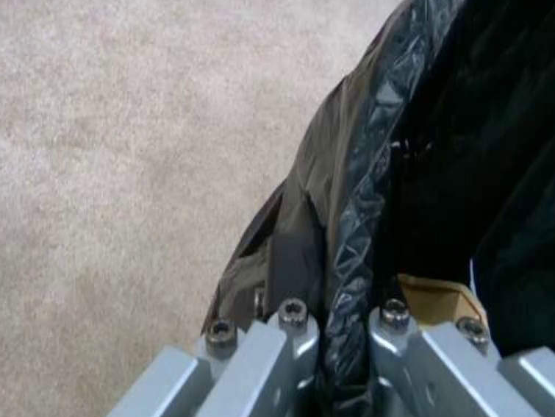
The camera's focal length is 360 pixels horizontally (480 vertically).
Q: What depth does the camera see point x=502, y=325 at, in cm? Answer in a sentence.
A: From the viewpoint of this photo, point x=502, y=325 is 21.6 cm away.
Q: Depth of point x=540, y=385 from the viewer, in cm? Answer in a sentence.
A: Point x=540, y=385 appears at a camera distance of 7.1 cm.
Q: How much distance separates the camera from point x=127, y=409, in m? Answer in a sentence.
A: The camera is separated from point x=127, y=409 by 0.070 m.
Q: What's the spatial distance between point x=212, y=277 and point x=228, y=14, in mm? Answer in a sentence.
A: The direct distance between point x=212, y=277 and point x=228, y=14 works out to 557 mm.
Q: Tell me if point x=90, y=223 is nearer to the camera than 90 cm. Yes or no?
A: yes
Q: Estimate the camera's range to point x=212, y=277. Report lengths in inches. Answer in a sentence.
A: Measured from the camera, point x=212, y=277 is 21.5 in away.
